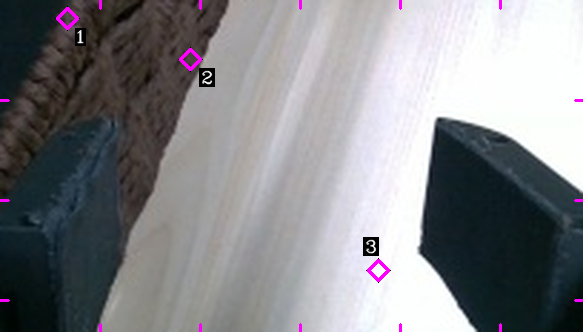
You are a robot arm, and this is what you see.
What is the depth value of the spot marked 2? 24.3 centimeters
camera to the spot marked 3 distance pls 23.9 centimeters
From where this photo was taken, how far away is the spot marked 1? 13.1 centimeters
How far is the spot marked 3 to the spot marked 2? 10.9 centimeters
